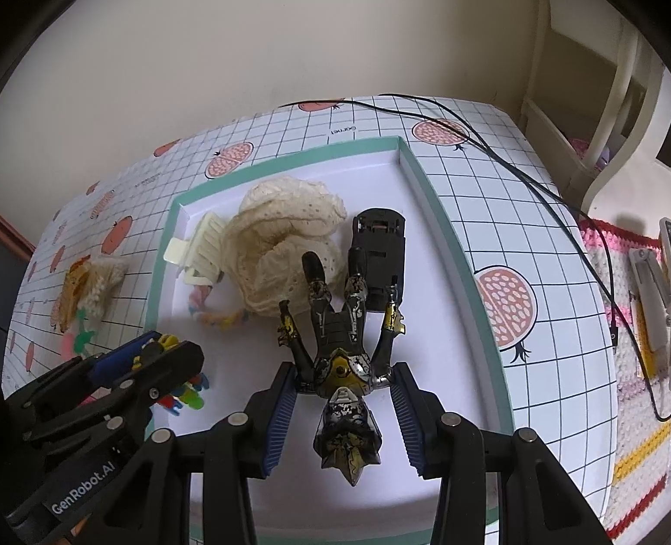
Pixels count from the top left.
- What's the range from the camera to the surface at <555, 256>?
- 17 centimetres or so.
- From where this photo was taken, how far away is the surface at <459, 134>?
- Looks like 25 centimetres.
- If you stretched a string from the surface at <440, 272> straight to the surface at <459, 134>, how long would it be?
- Close to 19 centimetres.
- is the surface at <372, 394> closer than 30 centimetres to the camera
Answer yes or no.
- Yes
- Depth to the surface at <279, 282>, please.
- 15 centimetres from the camera.
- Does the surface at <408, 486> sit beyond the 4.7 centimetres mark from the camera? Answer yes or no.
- Yes
